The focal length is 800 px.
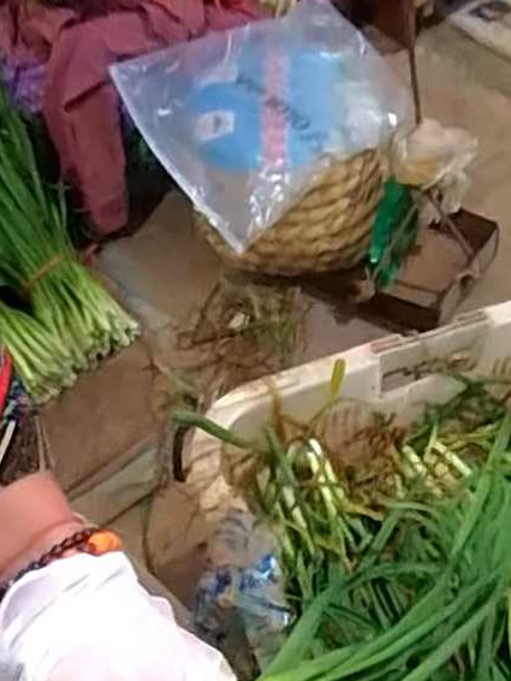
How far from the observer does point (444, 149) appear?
1.123 metres

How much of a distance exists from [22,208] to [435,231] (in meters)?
0.641

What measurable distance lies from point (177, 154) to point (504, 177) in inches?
26.84

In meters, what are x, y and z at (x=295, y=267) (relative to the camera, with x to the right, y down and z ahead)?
(0.063, -0.113, 1.252)

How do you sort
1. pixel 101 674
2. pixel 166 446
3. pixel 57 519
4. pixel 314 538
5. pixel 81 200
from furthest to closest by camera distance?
pixel 81 200 > pixel 166 446 > pixel 314 538 > pixel 57 519 > pixel 101 674

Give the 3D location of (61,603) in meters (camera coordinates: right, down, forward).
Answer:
(-0.081, 0.110, 0.337)

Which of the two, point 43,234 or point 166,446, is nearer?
point 166,446

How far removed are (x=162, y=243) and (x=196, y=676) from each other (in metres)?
1.102

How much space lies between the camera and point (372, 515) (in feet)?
2.369

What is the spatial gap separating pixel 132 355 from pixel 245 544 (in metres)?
0.605

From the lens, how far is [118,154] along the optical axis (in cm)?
120.7

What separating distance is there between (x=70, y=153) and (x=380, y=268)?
495 mm

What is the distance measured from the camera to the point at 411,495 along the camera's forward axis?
2.377 ft

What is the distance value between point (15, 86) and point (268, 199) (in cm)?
44.6

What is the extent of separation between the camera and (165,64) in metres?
1.148

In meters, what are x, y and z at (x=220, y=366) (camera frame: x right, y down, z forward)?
(-0.049, 0.037, 1.145)

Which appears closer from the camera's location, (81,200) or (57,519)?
(57,519)

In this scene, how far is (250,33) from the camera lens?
4.203 ft

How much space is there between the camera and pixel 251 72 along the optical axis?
127.0 centimetres

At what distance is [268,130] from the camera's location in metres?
1.150

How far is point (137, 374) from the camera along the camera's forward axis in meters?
1.116

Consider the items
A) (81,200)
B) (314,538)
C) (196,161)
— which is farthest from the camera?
(81,200)

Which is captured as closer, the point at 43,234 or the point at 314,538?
the point at 314,538
